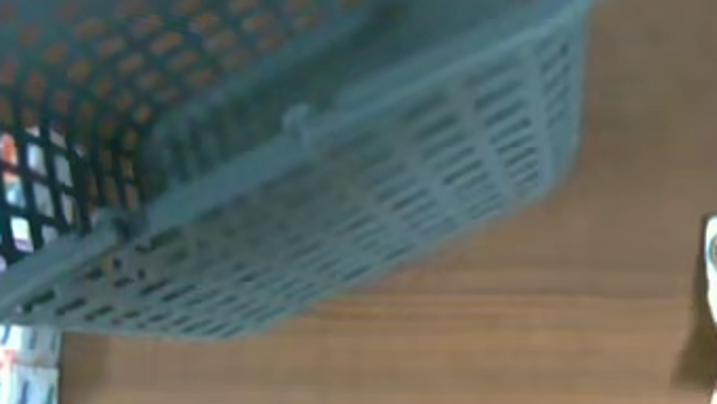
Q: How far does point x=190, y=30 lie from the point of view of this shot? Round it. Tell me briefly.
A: The camera is 59 centimeters from point x=190, y=30.
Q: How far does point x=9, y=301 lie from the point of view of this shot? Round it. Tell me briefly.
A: The camera is 32 centimeters from point x=9, y=301.
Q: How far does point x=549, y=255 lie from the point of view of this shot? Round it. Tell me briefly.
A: The camera is 51 centimeters from point x=549, y=255.
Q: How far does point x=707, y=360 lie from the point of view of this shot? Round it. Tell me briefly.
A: The camera is 44 centimeters from point x=707, y=360.
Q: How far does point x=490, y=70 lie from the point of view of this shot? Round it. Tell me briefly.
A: The camera is 30 centimeters from point x=490, y=70.
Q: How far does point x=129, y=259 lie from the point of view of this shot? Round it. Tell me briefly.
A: The camera is 35 centimeters from point x=129, y=259.
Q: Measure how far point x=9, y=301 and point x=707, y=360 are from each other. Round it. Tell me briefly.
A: roughly 42 centimeters
